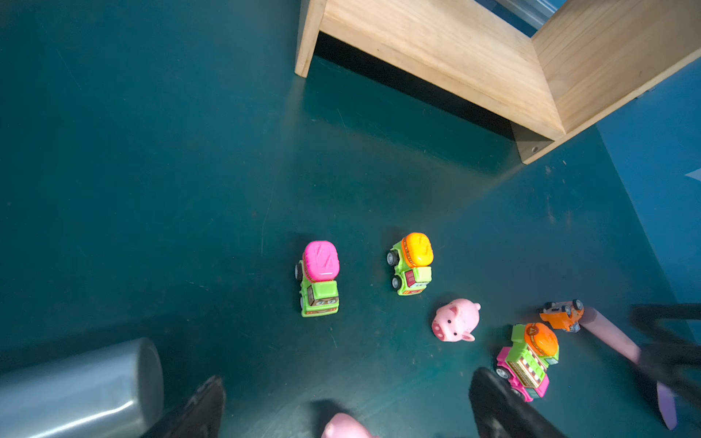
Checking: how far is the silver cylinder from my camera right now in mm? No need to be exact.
About 109 mm
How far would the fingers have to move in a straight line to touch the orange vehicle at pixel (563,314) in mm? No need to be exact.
About 326 mm
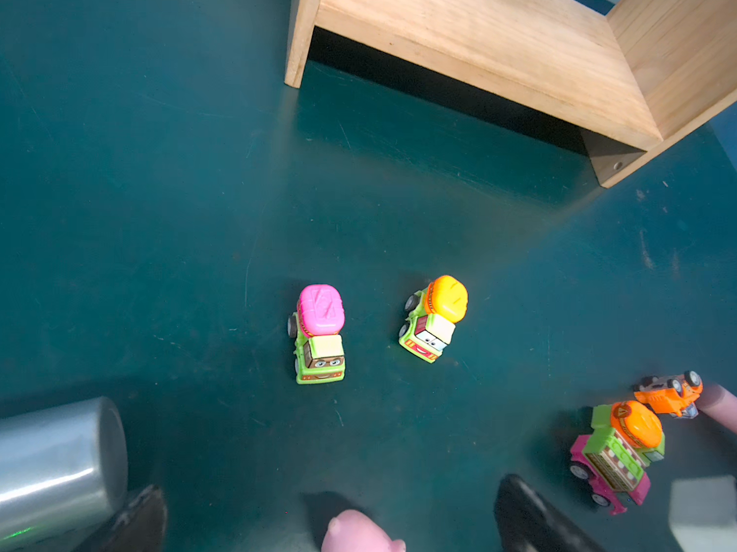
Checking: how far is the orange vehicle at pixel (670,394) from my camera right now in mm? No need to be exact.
About 272 mm
